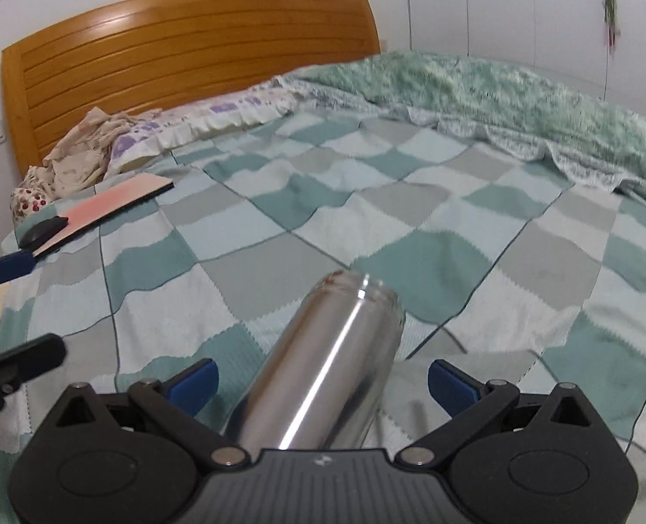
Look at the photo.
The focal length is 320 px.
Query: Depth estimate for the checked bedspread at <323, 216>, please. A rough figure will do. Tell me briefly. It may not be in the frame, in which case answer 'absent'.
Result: I'd estimate 36cm.
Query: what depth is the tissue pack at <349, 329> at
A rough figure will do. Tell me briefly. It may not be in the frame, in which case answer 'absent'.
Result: absent
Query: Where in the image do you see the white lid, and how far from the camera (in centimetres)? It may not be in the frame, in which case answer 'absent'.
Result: absent
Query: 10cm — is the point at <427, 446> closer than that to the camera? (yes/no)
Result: Yes.
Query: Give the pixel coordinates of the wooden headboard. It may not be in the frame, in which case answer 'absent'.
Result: <185, 48>
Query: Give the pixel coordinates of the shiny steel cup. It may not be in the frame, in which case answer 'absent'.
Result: <323, 363>
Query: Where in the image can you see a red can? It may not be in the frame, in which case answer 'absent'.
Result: absent
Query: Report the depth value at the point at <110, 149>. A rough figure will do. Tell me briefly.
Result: Close to 68cm.
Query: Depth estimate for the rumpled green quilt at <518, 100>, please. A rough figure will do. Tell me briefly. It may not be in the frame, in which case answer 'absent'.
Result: Roughly 64cm.
